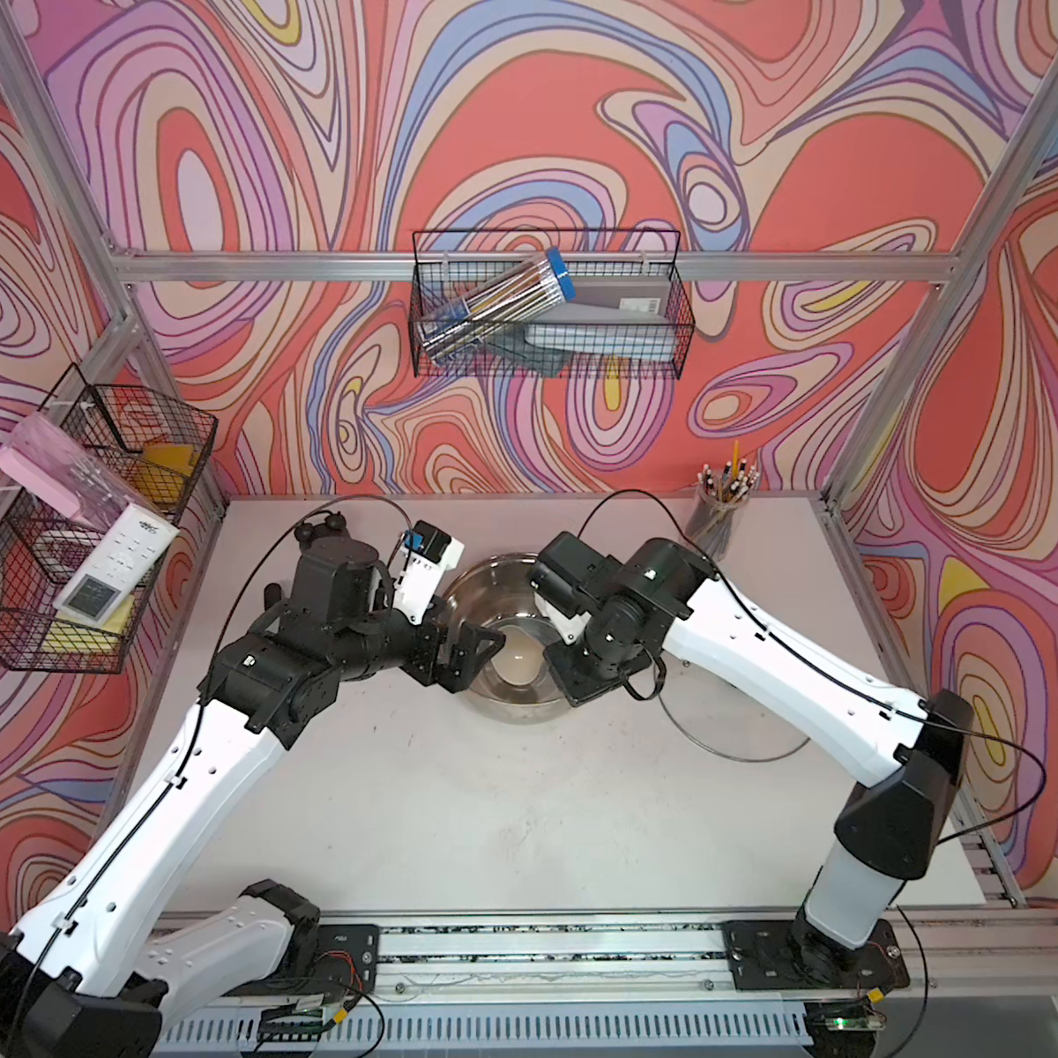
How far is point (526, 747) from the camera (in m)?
0.918
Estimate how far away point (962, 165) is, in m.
0.834
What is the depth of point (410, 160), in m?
0.836
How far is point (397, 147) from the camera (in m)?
0.824
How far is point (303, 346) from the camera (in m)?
1.027
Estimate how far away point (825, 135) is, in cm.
80.7
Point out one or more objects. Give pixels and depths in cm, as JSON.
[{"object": "pink box in basket", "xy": [60, 468], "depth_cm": 72.0}, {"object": "aluminium base rail", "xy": [692, 985], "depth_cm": 74.5}, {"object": "yellow item in basket", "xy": [164, 469], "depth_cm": 78.9}, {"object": "grey box in basket", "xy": [608, 316], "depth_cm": 89.4}, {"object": "white device in basket", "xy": [110, 577], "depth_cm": 70.4}, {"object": "pack of pencils", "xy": [518, 295], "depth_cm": 79.8}]
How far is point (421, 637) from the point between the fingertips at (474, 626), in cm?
10.4
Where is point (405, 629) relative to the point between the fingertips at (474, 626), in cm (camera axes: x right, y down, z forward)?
-6.2, -0.7, -9.6
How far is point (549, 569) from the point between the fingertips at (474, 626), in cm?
14.2
